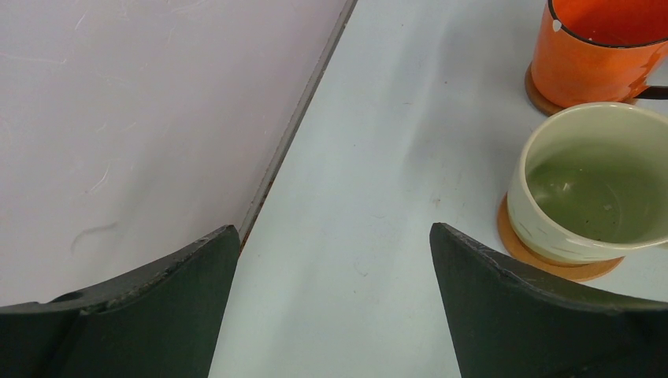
> Depth to the orange-brown coaster seen at (566, 268), please. I need it in cm.
24.9 centimetres
> Depth to the pale green cup seen at (591, 181), please. I need it in cm.
25.7 centimetres
> Depth to the spot at pixel (450, 53), please. I need it in cm.
35.6 centimetres
> Depth to the spot at pixel (554, 141), please. I need it in cm.
23.2 centimetres
> Depth to the spot at pixel (16, 281), please. I need it in cm.
23.1 centimetres
> Depth to the spot at pixel (447, 130), please. I need it in cm.
32.6 centimetres
> Depth check: which is nearer the camera, the spot at pixel (304, 253) or the spot at pixel (259, 198)?
the spot at pixel (304, 253)
> what depth is the spot at pixel (131, 264) at
I need it in cm.
30.2 centimetres
